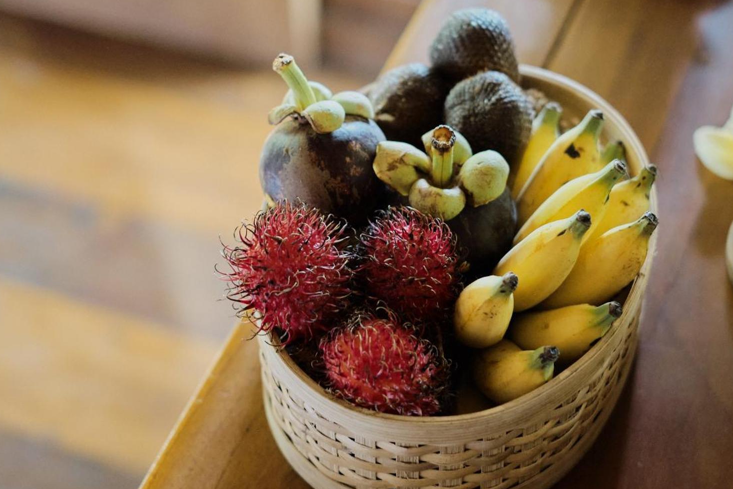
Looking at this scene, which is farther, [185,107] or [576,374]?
[185,107]

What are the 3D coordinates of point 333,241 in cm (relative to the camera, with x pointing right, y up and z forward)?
(-2, 0, 48)

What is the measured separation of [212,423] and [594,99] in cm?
39

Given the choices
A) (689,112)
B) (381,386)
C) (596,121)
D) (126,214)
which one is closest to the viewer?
(381,386)

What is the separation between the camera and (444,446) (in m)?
0.48

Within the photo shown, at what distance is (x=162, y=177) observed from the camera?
1529 mm

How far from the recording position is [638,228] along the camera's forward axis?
50 cm

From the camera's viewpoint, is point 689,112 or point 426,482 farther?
point 689,112

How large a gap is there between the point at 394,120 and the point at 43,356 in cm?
90

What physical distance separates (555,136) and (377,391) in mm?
260

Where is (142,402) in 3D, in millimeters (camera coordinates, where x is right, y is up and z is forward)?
(-328, -232, 1254)

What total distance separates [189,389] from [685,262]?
0.81 meters

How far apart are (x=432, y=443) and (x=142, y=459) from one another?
2.72ft

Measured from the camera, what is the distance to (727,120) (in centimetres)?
78

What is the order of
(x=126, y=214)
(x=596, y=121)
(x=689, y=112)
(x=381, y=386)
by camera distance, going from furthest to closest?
1. (x=126, y=214)
2. (x=689, y=112)
3. (x=596, y=121)
4. (x=381, y=386)

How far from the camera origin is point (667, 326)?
0.65 metres

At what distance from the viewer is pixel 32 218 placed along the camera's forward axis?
1481 millimetres

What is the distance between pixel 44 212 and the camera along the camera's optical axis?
1.49 meters

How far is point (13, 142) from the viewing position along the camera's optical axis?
1.60m

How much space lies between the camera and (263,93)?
1664 millimetres

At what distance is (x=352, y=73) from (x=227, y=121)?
10.6 inches

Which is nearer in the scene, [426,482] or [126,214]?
[426,482]

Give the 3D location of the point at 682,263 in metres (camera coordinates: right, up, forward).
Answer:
(0.26, -0.02, 0.69)
